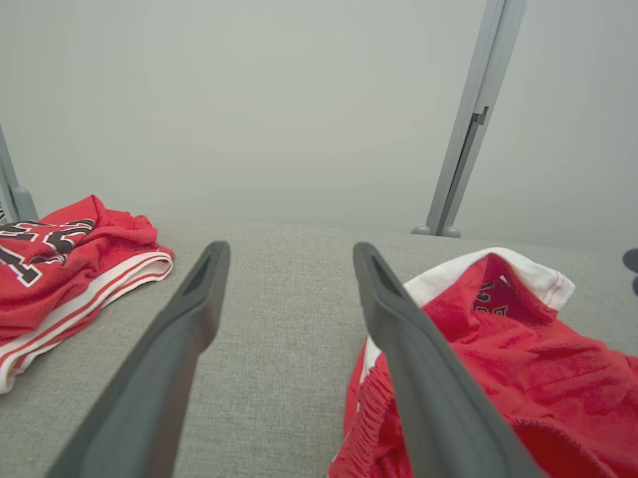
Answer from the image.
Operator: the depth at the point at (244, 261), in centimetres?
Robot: 33.4 centimetres
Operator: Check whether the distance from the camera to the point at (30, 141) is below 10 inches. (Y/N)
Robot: N
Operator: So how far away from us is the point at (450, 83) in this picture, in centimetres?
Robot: 59.2 centimetres
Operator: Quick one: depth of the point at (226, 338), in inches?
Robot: 9.5 inches
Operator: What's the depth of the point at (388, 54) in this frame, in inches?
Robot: 22.4 inches
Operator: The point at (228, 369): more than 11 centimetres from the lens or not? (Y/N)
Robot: Y
